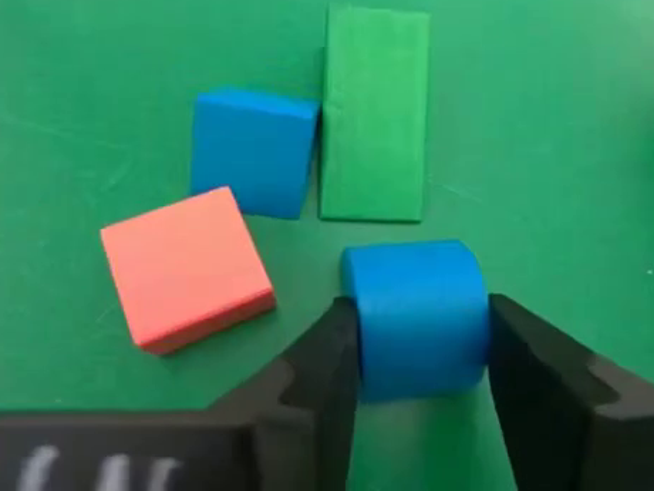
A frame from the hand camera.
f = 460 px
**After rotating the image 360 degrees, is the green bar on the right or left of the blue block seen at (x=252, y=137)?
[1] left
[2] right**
2

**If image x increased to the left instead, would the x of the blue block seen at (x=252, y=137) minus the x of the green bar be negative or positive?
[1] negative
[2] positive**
2

